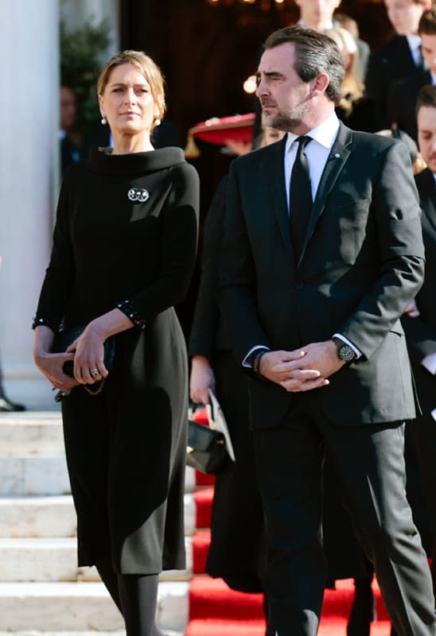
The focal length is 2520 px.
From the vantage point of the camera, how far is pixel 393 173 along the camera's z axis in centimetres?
761

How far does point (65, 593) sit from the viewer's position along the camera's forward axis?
430 inches

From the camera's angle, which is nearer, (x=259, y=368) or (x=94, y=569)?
(x=259, y=368)

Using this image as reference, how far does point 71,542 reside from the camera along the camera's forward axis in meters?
11.6

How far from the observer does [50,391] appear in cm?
1504

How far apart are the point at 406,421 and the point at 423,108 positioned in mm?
1161

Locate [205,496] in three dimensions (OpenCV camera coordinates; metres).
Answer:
(-0.06, 0.85, 11.98)

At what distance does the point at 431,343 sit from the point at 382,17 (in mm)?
20182

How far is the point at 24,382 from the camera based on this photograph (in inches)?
591

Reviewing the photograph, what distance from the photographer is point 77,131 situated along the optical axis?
1752 cm

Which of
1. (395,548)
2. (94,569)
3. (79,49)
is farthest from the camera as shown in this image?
(79,49)

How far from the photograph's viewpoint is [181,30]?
1141 inches

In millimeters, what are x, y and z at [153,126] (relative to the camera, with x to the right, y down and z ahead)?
(-221, -661, 8703)

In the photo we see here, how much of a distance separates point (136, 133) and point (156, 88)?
0.57 ft

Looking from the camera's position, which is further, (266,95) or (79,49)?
(79,49)

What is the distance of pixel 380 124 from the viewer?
11.8m

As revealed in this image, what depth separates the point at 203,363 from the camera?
936cm

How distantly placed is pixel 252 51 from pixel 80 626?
73.7 ft

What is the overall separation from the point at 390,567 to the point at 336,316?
0.77m

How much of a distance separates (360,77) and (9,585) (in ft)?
9.59

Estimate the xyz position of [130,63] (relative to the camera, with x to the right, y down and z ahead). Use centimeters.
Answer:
(-29, -85, 839)

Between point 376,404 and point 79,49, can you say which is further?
point 79,49

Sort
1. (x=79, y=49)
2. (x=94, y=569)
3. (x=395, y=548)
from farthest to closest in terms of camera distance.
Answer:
(x=79, y=49), (x=94, y=569), (x=395, y=548)
